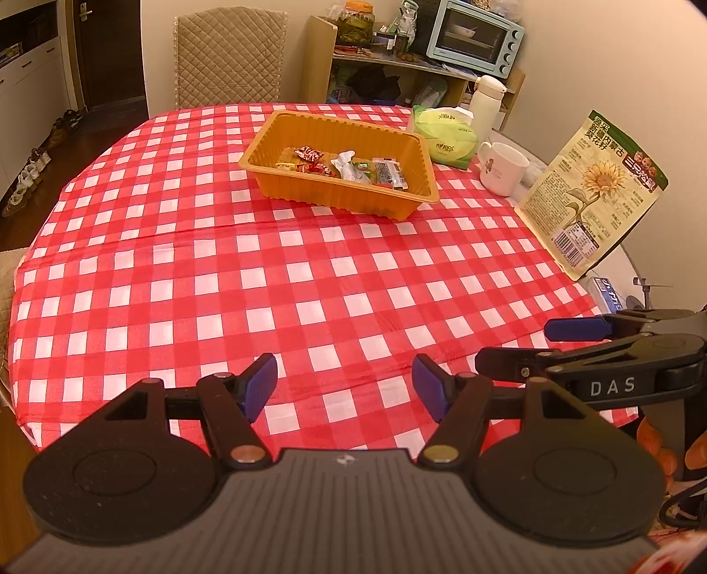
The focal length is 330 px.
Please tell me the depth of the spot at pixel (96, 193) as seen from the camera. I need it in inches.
around 17 in
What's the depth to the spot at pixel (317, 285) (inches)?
around 15 in
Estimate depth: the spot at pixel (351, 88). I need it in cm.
around 132 cm
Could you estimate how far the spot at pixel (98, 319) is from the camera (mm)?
around 295 mm
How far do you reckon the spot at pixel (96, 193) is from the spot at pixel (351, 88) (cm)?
around 124 cm
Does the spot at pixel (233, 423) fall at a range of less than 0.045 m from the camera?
no
